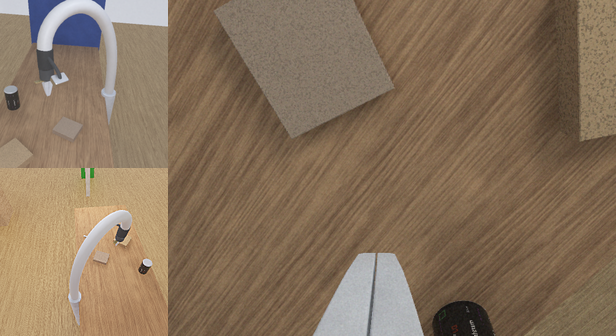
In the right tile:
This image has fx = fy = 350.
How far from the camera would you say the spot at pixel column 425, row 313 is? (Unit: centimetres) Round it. Close to 40 centimetres.
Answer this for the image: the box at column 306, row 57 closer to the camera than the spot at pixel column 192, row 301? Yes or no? Yes.
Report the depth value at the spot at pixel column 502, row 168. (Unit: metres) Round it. It's 0.34 metres away.
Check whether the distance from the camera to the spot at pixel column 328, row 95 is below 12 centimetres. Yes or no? No.
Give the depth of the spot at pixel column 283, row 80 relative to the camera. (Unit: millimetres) It's roughly 282 millimetres from the lens.
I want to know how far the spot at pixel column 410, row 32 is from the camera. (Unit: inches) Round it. It's 12 inches away.
